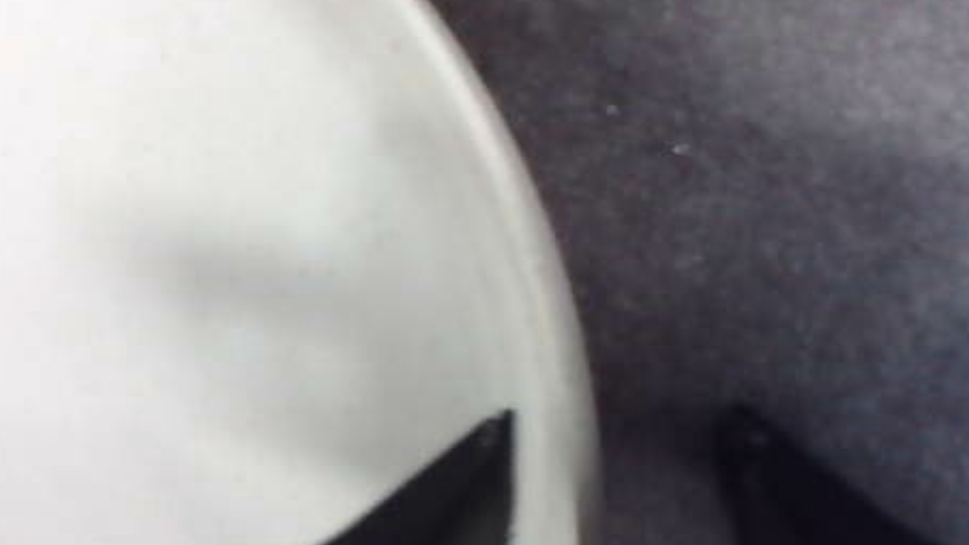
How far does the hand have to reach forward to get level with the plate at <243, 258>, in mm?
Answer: 21
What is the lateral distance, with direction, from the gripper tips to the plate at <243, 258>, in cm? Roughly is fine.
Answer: 6 to the left
